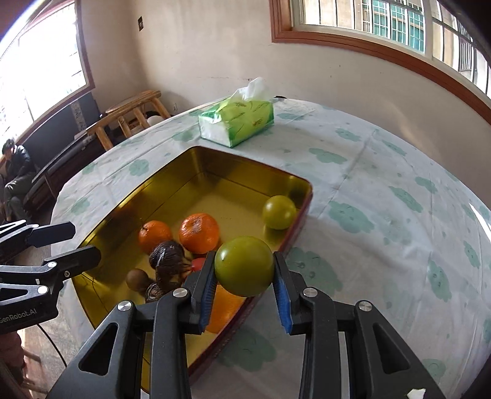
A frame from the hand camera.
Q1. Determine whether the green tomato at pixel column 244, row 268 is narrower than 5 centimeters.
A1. Yes

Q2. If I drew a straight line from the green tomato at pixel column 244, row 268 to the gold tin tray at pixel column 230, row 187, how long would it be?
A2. 17.1 centimeters

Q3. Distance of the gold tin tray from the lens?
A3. 25.7 centimeters

